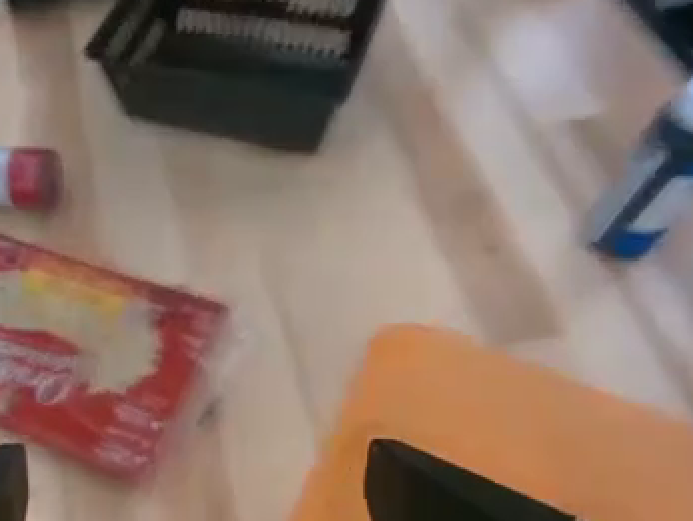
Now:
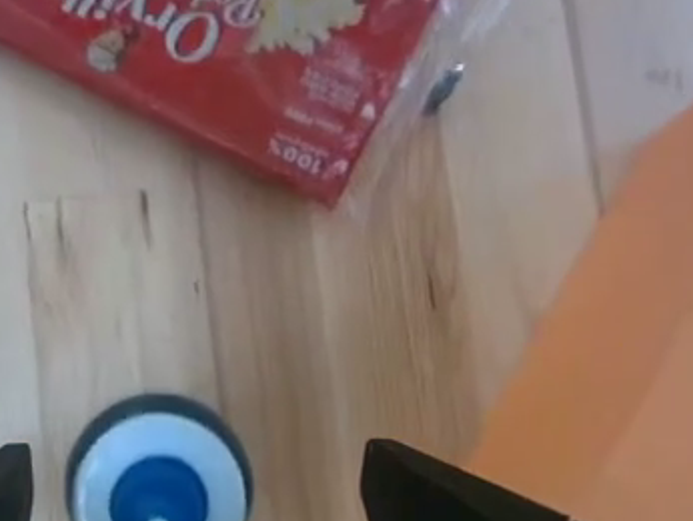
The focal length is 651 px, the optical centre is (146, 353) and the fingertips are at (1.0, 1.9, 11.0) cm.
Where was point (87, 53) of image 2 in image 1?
out of view
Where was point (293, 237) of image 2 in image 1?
[121, 505]
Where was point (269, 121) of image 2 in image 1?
[97, 436]
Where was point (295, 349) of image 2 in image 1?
out of view
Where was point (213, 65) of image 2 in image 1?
[64, 405]
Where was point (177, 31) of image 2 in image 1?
[44, 386]
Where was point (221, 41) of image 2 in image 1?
[70, 390]
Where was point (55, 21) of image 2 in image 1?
out of view
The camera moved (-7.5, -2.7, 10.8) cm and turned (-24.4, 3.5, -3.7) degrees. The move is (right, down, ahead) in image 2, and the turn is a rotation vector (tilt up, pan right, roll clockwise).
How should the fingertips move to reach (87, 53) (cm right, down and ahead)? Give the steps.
Same point in image 1: out of view, so can't triangulate
Depth by eye ~ 19.0 cm
Right of the camera = (x - centre x) * depth / focal length = (87 - 146) * 19.0 / 651 = -1.7 cm
Down from the camera = (y - centre y) * depth / focal length = (53 - 353) * 19.0 / 651 = -8.8 cm
From the fingertips = (right, down, depth) - fingertips = (-1.7, -8.8, 19.0) - (1.0, 1.9, 11.0) = (-2.7, -10.7, 8.0) cm
Between the fingers? no
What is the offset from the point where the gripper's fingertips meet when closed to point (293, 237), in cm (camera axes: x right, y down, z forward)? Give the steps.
Same point in image 1: (121, 505)
Lens distortion: small
Corrected for the turn = (121, 505) rotated by (24.4, -3.5, 3.7) degrees = (80, 220)
Parallax in x = 80 - 293 = -213 px
Pixels from centre = 80 - 146 = -66 px
Depth = (focal length * move right - pixels from centre * move ahead) / parallax = (651 * (-7.5) - (-66) * 10.8) / (-213) = (-4882.5 - (-712.8)) / (-213) = -4169.7 / (-213) = 19.6 cm
Right of the camera = (x - centre x) * depth / focal length = (293 - 146) * 19.6 / 651 = 4.4 cm
Down from the camera = (y - centre y) * depth / focal length = (237 - 353) * 19.6 / 651 = -3.5 cm
From the fingertips = (right, down, depth) - fingertips = (4.4, -3.5, 19.6) - (1.0, 1.9, 11.0) = (3.4, -5.4, 8.6) cm
Between the fingers? no
